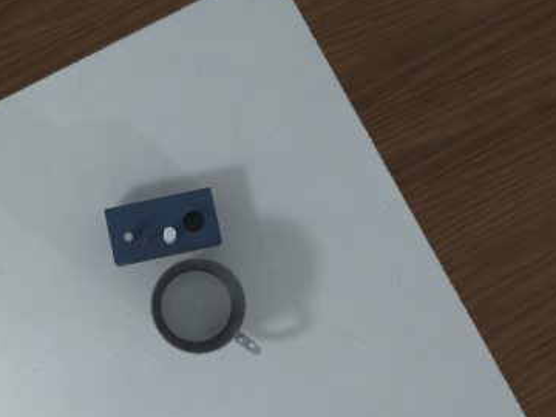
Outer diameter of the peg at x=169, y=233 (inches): 0.5
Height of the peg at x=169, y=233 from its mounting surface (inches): 2.2
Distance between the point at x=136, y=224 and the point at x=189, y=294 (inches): 4.3
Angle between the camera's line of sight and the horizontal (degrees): 82
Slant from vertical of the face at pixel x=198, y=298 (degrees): 90
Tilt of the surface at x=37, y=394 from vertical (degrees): 90
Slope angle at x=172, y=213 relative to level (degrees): 0
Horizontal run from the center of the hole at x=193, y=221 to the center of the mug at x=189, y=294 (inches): 3.4
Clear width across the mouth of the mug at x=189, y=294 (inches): 3.6
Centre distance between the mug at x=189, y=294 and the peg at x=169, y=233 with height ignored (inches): 3.0
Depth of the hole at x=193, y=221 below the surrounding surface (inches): 0.8
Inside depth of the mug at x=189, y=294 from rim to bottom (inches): 4.6
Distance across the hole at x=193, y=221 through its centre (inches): 0.9
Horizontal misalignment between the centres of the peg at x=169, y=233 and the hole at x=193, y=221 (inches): 1.2
